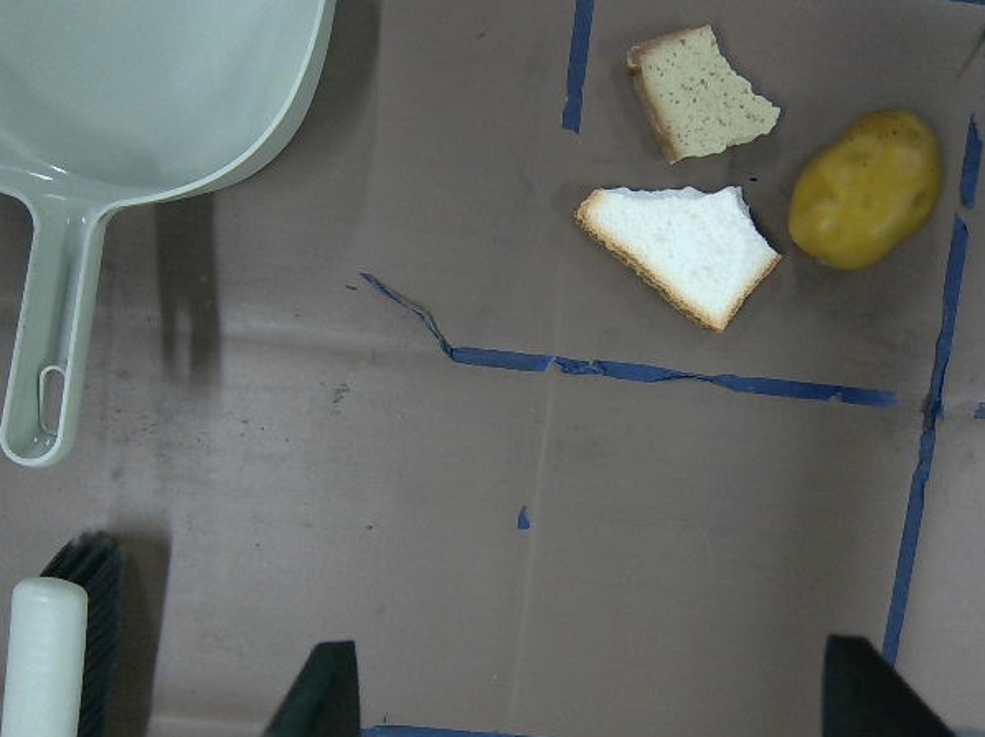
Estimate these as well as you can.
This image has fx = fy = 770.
Q1. Does the end effector have to travel left to line up with the yellow-brown potato? Yes or no?
A1. No.

Q2. How far should the end effector advance along its axis to be level with the yellow-brown potato? Measure in cm. No need to be exact. Answer in a sentence.
A2. That'd be 26 centimetres.

Q3. Give the up/down error between the gripper's forward axis and the yellow-brown potato, measured in the wrist camera view. Measure in cm. No need to be exact. Tell me briefly.
A3. A correction of 13 centimetres up.

